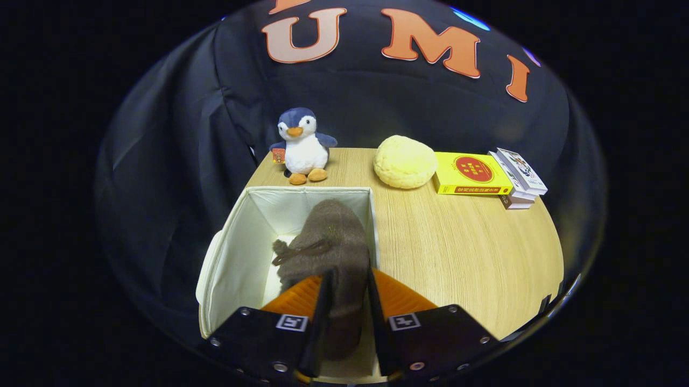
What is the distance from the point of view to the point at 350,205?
24.9cm

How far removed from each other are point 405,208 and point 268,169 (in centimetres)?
45.4

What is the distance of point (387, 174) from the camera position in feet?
1.333

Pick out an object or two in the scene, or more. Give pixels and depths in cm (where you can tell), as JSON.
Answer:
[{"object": "brown fuzzy shoe", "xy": [331, 242]}, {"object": "yellow book", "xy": [469, 173], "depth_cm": 42.9}, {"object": "plush penguin", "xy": [302, 146], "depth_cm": 41.3}, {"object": "round yellow cushion-like bun", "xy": [405, 161], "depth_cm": 38.3}, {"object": "open cream fabric storage box", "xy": [242, 236], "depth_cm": 21.9}]

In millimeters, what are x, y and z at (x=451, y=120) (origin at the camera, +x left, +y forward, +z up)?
(-381, 517, 345)

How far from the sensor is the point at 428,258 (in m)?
0.318

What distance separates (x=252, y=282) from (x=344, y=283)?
19.7 cm

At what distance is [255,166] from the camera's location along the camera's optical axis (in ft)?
2.712

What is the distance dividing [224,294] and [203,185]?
704 mm

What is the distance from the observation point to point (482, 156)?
1.554ft

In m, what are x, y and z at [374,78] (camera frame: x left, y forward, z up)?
(-0.085, 0.450, 0.466)

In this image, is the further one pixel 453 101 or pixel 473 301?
pixel 453 101

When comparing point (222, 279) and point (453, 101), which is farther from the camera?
point (453, 101)

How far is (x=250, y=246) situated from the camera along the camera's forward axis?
237 mm

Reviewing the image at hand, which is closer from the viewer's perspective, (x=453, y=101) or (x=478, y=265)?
(x=478, y=265)

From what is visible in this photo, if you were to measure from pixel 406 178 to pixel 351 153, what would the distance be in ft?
0.820

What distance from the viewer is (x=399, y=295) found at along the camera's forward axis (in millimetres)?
94

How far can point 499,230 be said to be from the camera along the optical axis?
34.5cm
